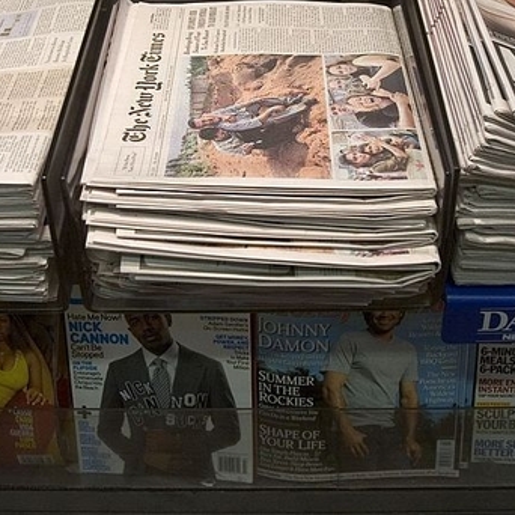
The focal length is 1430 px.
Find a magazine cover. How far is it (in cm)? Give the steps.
Pixel: (356, 395)
Endpoints: (256, 393), (461, 398)
Apparent size = √((461 − 256)² + (398 − 393)²) = 205 px
True size ≈ 21.0 cm
Distance = focal length × true size / apparent size = 1430 × 21.0 / 205 = 146.5 cm
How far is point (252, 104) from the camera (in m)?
1.432
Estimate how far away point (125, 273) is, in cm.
129.2
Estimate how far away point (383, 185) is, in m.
1.283
